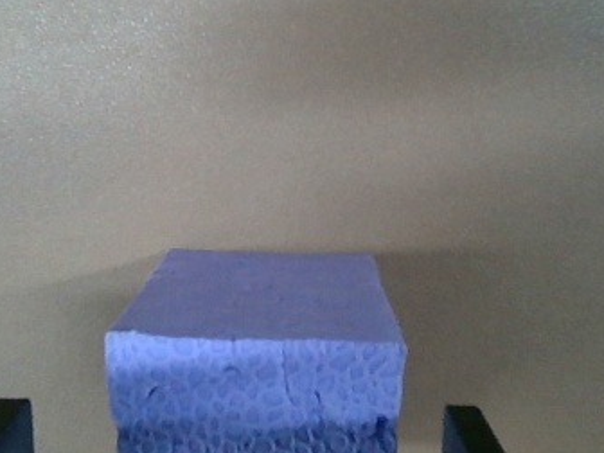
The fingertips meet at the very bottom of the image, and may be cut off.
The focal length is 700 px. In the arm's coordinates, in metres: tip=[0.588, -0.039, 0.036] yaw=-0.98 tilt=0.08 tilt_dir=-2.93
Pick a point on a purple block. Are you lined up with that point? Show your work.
Purple block: pixel (254, 365)
Spot straight below the gripper: (238, 440)
Gap right in the image ≈ 0.005 m
Gap up in the image ≈ 0.028 m
Image right, in the arm's axes = (cos(yaw), sin(yaw)) = (cos(-0.98), sin(-0.98)) = (0.557, -0.830)
Image up, in the arm's axes = (-sin(yaw), cos(yaw)) = (0.830, 0.557)
Move = gap right × image right + gap up × image up = 0.005 × (0.557, -0.830) + 0.028 × (0.830, 0.557) = (0.026, 0.011) m
New position = tip + move = (0.588, -0.039) + (0.026, 0.011) = (0.614, -0.028) m
Distance to move = √(0.026² + 0.011²) = 0.028 m
Lined up (within 0.02 m)? 0.028 ≥ 0.02, so no
